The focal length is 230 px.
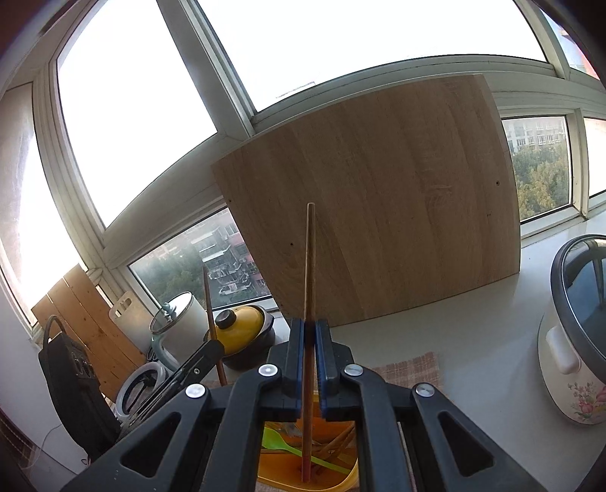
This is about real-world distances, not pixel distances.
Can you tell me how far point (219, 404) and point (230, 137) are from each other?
17.65 inches

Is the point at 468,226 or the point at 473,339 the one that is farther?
the point at 468,226

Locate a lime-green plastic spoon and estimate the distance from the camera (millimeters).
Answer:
(275, 441), 206 millimeters

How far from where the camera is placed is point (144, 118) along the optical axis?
40.1cm

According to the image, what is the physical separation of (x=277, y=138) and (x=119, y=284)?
31.02 inches

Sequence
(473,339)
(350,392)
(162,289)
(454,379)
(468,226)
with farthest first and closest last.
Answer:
(162,289) → (468,226) → (473,339) → (454,379) → (350,392)

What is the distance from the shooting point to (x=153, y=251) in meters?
0.665

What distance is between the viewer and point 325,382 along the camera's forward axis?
0.238 feet

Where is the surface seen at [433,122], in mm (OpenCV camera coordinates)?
(210, -230, 286)

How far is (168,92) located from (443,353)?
0.787 metres

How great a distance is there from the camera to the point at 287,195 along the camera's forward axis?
394 mm

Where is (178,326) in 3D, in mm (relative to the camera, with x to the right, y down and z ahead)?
(-320, 158, 511)

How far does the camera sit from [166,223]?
50.9cm

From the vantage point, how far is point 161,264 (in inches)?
27.17

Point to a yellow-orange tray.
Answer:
(280,469)

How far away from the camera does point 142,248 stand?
22.91 inches

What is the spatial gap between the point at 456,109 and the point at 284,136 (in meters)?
0.302

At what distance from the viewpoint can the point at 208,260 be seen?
65.2 cm

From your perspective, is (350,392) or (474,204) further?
(474,204)
